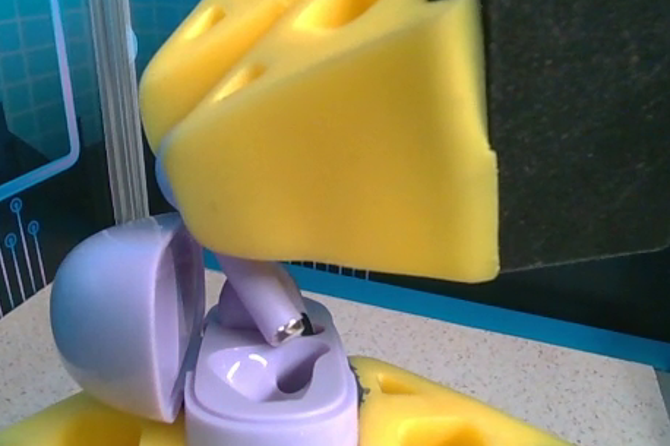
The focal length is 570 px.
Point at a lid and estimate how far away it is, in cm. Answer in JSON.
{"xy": [128, 291], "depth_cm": 6.0}
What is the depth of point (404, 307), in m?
0.70
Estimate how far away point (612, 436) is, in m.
0.50
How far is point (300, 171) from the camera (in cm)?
6.0
